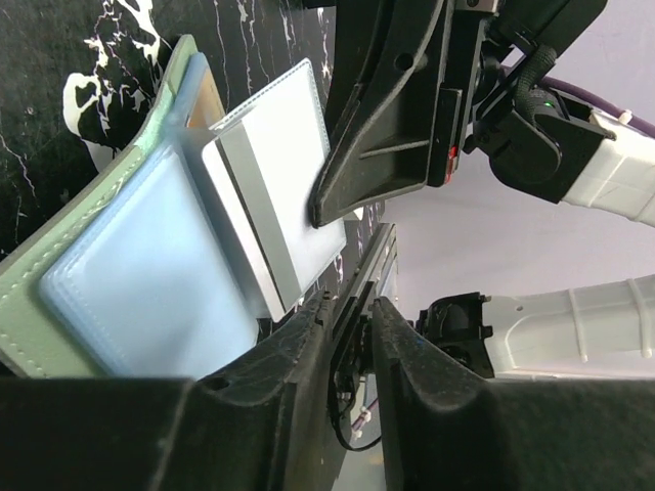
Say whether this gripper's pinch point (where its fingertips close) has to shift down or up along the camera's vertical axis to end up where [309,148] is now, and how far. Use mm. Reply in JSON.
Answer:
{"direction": "up", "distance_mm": 57}

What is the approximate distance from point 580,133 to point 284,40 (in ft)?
0.675

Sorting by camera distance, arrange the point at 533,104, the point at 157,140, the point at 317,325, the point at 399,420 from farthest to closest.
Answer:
the point at 533,104 → the point at 157,140 → the point at 317,325 → the point at 399,420

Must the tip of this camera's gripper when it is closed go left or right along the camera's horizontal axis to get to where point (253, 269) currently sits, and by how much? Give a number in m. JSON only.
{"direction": "left", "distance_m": 0.035}

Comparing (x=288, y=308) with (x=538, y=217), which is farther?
(x=538, y=217)

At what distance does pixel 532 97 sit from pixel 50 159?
0.868ft

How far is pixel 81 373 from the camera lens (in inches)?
4.44

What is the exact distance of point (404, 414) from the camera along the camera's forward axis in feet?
0.235

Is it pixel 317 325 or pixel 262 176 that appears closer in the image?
pixel 317 325

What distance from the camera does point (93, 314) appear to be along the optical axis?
0.108 metres

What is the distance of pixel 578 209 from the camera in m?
0.637

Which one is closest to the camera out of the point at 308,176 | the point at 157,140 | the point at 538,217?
the point at 157,140

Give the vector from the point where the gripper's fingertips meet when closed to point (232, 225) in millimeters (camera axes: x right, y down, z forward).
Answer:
(-39, -26, 0)

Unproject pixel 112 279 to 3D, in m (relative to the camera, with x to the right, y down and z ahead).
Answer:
(-0.053, 0.009, 0.113)

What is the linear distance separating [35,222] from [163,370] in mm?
56

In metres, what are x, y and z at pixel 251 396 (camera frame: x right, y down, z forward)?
(-0.011, 0.021, 0.063)

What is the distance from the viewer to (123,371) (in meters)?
0.119

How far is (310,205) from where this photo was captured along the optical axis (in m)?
0.182

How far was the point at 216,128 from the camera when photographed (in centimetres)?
13.9

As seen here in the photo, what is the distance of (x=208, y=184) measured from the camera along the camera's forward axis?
5.50 inches

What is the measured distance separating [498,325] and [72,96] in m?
0.399

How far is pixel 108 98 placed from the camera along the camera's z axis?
0.157 metres

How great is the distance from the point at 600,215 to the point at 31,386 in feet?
2.420

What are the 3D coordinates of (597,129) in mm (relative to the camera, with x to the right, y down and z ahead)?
(175, -75, 274)

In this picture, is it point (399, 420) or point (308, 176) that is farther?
point (308, 176)

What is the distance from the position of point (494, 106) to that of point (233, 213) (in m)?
0.206

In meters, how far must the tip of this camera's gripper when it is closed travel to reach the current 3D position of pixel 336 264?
0.276
